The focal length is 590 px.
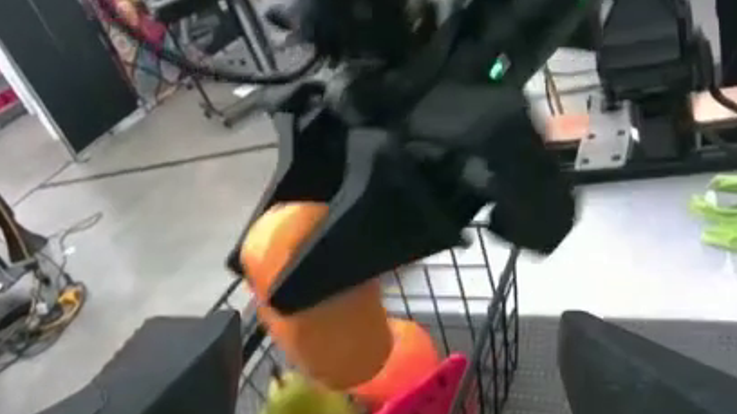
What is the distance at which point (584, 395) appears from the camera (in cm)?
9.6

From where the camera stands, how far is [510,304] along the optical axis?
0.502m

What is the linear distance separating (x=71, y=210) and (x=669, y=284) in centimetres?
417.1

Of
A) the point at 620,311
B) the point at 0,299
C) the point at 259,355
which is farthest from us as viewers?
the point at 0,299

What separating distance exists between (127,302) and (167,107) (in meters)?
3.203

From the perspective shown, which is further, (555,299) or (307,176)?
(555,299)

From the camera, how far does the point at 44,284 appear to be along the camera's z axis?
2.906m

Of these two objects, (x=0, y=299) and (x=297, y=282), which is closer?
(x=297, y=282)

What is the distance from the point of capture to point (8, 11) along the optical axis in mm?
4279

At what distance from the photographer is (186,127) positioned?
15.157 feet

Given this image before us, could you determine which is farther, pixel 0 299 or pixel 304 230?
pixel 0 299

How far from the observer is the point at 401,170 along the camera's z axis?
0.206 metres

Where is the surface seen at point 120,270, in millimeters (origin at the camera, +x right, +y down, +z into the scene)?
(-1259, 321, 2895)

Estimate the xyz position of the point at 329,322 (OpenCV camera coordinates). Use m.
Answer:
(-0.017, 0.049, 0.243)

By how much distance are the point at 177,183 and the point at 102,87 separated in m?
1.843

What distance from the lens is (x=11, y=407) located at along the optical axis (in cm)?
221.9

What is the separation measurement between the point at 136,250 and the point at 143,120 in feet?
8.575

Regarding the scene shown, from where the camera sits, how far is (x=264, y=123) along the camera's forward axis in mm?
3957

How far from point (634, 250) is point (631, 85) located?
14.8cm

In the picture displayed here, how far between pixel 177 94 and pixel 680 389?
5882 millimetres

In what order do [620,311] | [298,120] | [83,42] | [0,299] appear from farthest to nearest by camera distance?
[83,42]
[0,299]
[620,311]
[298,120]

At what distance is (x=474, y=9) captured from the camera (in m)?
0.245

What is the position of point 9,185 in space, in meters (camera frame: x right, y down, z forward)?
(-3.007, -0.180, 4.772)
